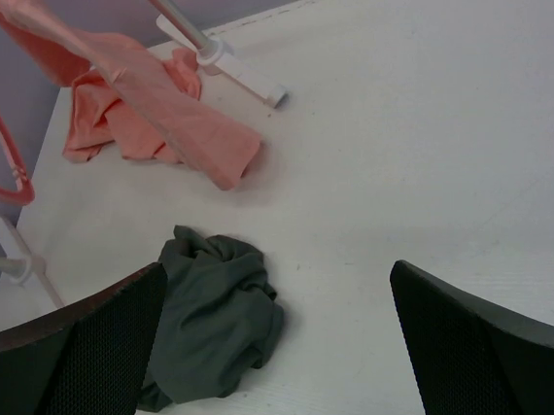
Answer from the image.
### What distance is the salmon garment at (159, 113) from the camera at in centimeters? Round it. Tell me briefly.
I'd say 40 centimetres.

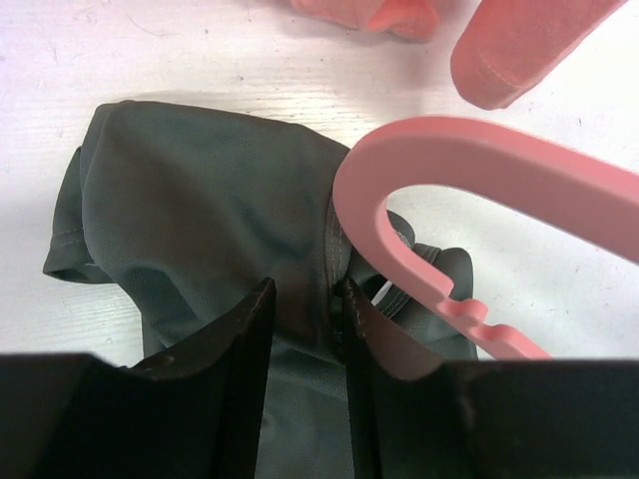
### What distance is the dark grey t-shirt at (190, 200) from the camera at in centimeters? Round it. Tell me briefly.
I'd say 17 centimetres.

